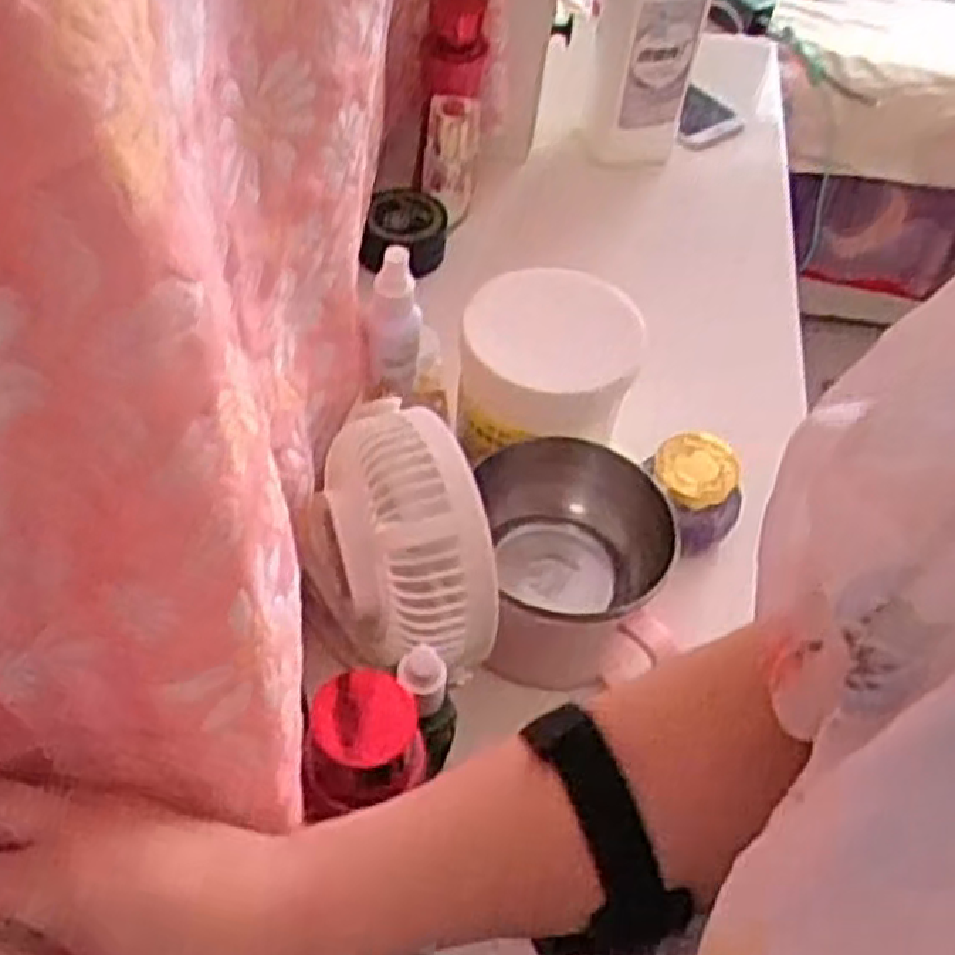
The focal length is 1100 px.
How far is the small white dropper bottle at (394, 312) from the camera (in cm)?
73.5
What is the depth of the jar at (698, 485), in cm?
75.4
